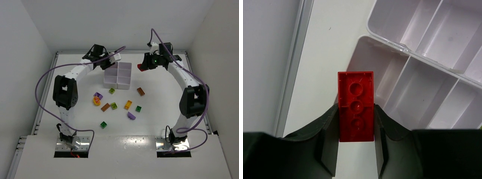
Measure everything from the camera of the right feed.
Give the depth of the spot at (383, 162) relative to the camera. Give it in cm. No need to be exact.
7

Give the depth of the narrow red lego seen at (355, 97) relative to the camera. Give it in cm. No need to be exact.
13

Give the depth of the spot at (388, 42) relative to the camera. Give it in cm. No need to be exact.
13

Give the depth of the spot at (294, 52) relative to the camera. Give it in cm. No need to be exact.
36

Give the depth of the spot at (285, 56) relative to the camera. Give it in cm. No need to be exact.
38

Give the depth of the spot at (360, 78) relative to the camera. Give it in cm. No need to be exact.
13

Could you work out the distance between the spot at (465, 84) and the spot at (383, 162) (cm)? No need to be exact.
21

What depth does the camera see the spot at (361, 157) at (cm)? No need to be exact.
31

